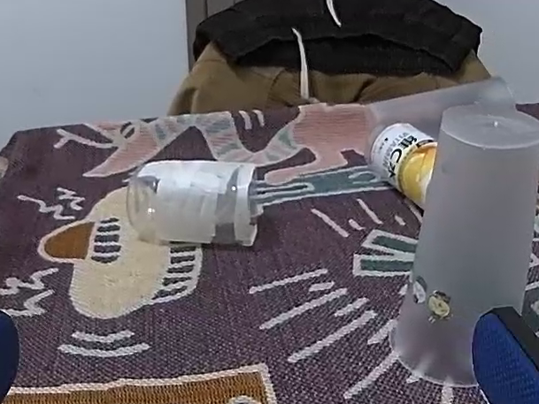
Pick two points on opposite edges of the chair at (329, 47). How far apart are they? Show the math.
True size ≈ 49.8 cm
Edge pixels: (191, 57), (481, 37)
Apparent size = √((481 - 191)² + (57 - 37)²) = 291 px
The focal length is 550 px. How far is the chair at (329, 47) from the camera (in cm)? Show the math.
Depth = focal length · true size / apparent size = 550 · 49.8 / 291 = 94.1 cm
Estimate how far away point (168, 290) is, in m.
0.396
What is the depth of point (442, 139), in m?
0.270
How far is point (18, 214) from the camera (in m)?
0.476
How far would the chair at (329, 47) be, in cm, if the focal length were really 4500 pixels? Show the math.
Depth = focal length · true size / apparent size = 4500 · 49.8 / 291 = 770.1 cm
